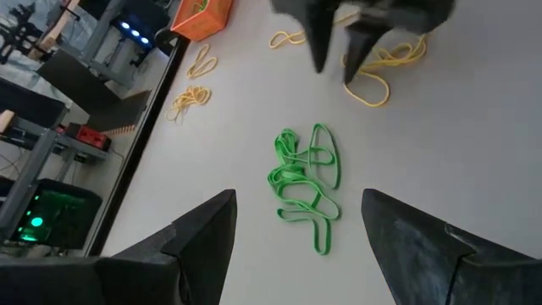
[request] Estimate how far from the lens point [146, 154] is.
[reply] about 20.8 in
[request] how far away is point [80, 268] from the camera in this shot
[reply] about 1.4 in
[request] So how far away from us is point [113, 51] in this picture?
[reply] about 128.0 in
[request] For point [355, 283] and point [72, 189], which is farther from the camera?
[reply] point [72, 189]
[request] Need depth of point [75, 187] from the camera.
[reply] about 95.2 in
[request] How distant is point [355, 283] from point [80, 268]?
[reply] about 9.1 in
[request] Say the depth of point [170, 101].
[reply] about 21.9 in
